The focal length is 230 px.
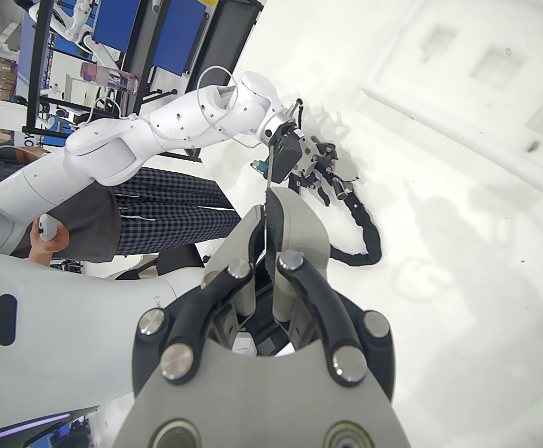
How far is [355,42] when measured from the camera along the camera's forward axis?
40.9 centimetres

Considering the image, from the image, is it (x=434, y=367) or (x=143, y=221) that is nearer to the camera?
(x=434, y=367)

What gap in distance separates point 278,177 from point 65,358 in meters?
0.41

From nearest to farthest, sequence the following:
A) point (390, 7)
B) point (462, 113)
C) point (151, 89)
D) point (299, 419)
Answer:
point (299, 419) → point (462, 113) → point (390, 7) → point (151, 89)

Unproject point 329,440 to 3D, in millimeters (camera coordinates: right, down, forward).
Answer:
(12, 46, 49)

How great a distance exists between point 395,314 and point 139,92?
1142mm

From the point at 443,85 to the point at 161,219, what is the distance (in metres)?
0.91

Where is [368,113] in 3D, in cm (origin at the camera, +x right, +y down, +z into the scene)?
(17.7, -20.4, 40.6)

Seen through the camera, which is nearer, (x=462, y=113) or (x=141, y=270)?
(x=462, y=113)

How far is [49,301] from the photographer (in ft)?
1.15

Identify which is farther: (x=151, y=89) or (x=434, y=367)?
(x=151, y=89)

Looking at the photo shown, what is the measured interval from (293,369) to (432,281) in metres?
0.39

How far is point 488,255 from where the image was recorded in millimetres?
309

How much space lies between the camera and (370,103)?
40.2cm

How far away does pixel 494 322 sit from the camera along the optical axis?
308 mm

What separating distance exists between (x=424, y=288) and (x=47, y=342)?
57.0 centimetres

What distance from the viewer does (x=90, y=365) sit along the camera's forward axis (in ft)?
1.14

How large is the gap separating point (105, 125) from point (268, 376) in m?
0.49

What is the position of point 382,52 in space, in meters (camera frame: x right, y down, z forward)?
(0.181, -0.280, 0.344)

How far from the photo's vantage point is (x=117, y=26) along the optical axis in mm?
1636

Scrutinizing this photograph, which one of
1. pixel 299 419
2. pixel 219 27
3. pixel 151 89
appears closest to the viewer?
pixel 299 419

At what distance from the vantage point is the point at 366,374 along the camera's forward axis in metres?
0.06

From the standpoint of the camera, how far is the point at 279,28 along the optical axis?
21.22 inches
